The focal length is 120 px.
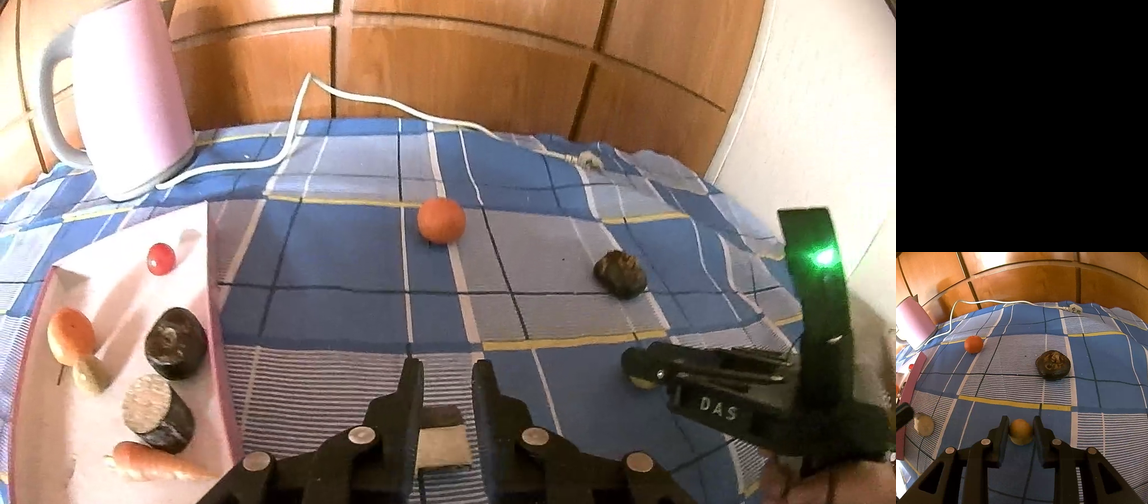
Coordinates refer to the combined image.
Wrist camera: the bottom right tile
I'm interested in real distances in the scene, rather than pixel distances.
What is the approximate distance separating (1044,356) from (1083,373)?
6.3 centimetres

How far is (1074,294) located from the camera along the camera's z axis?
12.48 inches

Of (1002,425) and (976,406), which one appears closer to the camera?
(1002,425)

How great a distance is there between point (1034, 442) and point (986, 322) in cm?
33.2

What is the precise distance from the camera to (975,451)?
0.204 ft

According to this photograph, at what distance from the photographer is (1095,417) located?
11.7 cm

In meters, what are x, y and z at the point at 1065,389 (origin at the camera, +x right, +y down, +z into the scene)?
(0.057, 0.015, 0.148)

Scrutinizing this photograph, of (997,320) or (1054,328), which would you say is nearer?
(1054,328)

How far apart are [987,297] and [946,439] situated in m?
0.478

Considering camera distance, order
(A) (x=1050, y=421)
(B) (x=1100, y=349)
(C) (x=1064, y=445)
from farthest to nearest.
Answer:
(B) (x=1100, y=349)
(A) (x=1050, y=421)
(C) (x=1064, y=445)

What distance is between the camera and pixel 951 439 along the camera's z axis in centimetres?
12.5

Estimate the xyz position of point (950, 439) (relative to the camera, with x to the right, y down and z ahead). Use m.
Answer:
(-0.097, 0.082, 0.124)

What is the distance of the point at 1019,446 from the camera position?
0.113 m

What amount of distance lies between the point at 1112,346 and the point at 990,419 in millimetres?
240

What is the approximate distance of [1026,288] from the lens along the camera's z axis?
33.7 cm

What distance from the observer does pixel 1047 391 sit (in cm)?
15.1

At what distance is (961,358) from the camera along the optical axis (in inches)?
9.11
